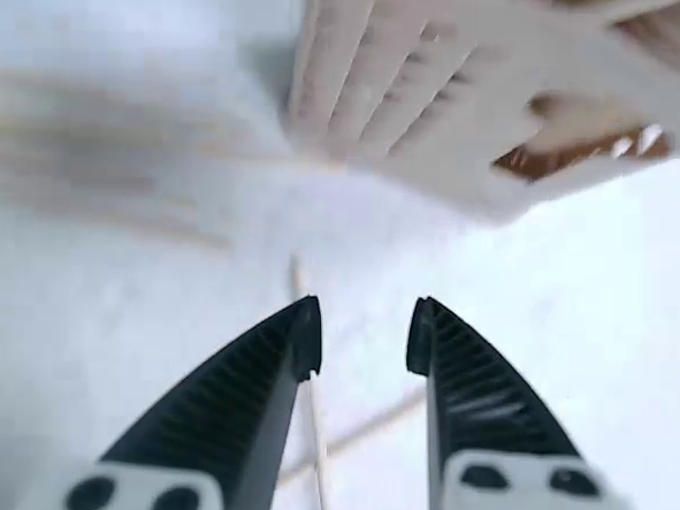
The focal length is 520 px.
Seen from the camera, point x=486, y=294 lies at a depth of 27.2 centimeters.
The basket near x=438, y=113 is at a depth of 18.9 centimeters.
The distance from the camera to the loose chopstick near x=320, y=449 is 24.6 centimeters.
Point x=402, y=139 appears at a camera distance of 22.2 centimeters.
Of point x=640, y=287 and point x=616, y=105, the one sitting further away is point x=640, y=287.
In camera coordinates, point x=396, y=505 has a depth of 24.8 centimeters.
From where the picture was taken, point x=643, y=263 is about 28.9 centimeters away.
